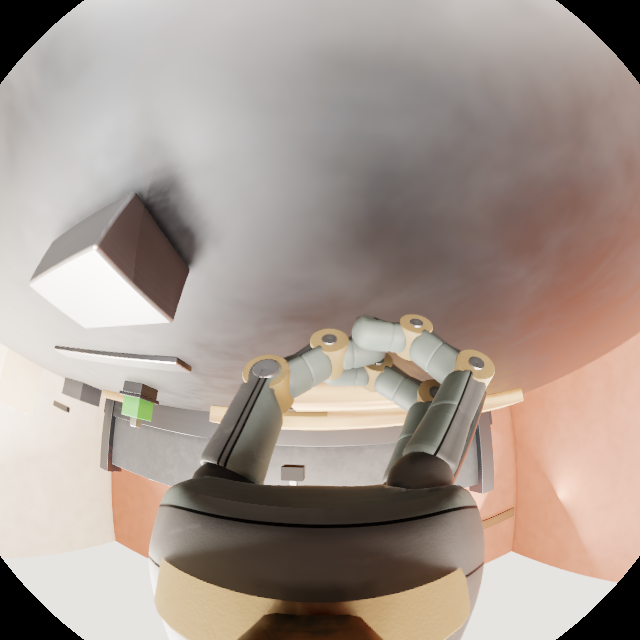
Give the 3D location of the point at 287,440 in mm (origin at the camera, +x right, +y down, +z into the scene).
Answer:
(-109, 406, 733)

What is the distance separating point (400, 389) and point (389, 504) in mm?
58

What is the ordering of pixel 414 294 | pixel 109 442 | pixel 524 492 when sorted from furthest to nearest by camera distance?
1. pixel 524 492
2. pixel 109 442
3. pixel 414 294

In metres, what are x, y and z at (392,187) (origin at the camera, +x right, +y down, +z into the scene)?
(0.024, -0.044, 0.069)

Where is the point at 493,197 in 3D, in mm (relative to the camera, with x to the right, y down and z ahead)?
(65, -46, 65)

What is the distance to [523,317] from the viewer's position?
0.486 ft

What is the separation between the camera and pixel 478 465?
2.144 feet

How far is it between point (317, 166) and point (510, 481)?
418.8 cm

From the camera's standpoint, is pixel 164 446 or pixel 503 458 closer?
pixel 164 446

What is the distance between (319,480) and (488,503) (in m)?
3.344

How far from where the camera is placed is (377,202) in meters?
0.075

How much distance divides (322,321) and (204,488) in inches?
4.84

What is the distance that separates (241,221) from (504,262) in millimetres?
126

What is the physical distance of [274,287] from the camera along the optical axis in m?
0.119

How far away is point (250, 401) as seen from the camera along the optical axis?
0.221ft

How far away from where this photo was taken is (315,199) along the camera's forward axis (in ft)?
0.244

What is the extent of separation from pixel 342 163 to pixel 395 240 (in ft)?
0.132

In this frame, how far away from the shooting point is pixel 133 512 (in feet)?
6.393

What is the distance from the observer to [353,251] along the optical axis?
9.7cm

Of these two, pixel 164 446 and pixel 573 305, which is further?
pixel 164 446

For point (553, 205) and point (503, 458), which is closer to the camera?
point (553, 205)

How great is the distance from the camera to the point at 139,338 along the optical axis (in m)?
0.181

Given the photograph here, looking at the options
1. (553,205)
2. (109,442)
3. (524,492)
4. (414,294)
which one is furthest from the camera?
(524,492)
